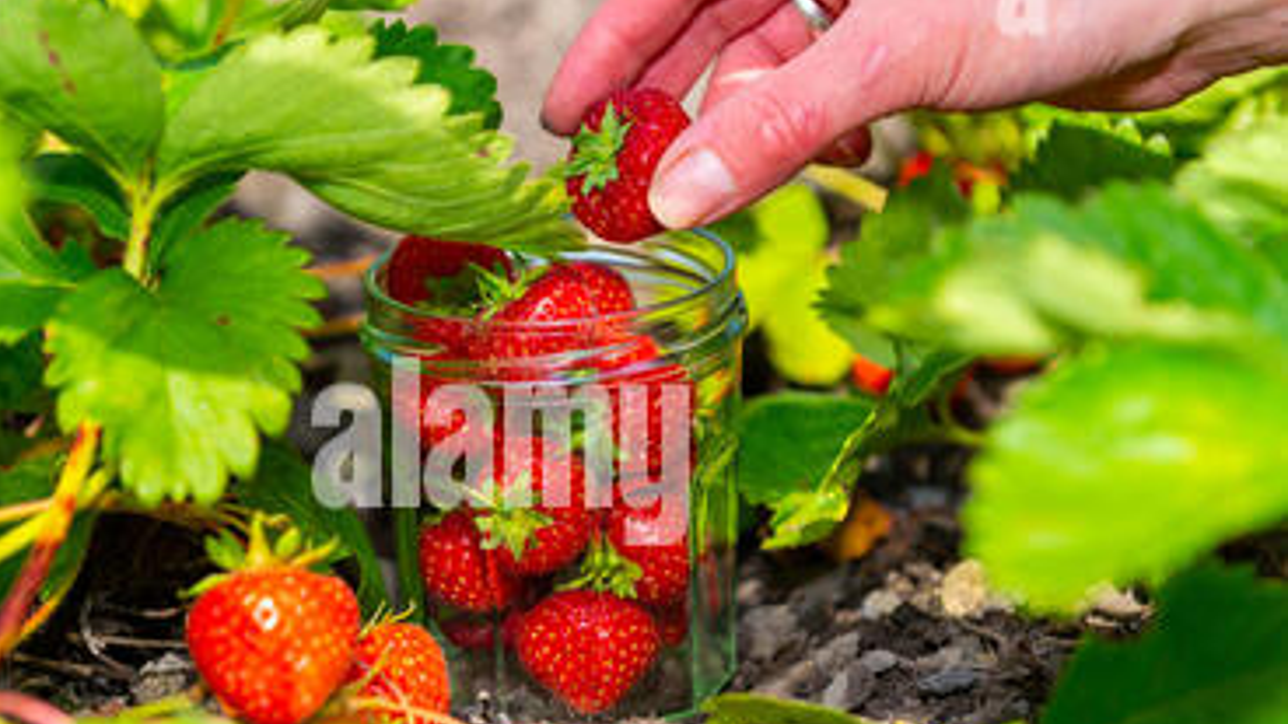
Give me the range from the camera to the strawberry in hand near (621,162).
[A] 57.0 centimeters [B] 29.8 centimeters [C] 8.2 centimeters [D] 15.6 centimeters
A
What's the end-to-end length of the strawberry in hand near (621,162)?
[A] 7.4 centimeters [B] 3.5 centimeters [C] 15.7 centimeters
B
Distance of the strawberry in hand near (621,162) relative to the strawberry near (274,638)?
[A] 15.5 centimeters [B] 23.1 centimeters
A
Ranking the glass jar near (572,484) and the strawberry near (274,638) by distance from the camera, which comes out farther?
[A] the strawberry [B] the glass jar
B
